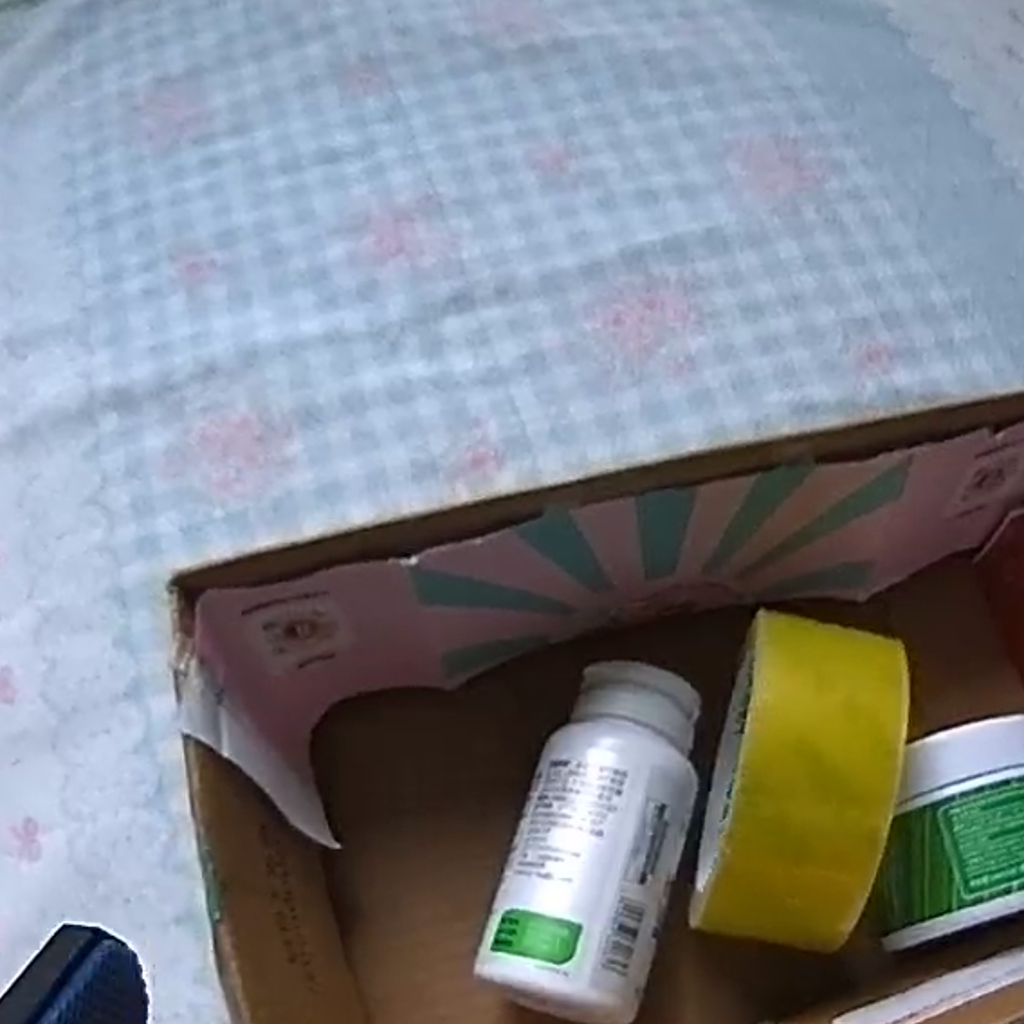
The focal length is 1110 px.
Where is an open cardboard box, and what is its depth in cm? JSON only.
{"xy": [330, 967], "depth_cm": 30.8}
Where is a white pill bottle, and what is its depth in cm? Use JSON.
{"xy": [592, 850], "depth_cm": 31.0}
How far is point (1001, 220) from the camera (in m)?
0.461
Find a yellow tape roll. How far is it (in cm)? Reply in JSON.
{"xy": [799, 777], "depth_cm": 27.8}
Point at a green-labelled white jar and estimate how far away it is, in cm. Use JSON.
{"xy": [979, 832], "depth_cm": 29.9}
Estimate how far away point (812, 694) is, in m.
0.286
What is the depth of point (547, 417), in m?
0.416
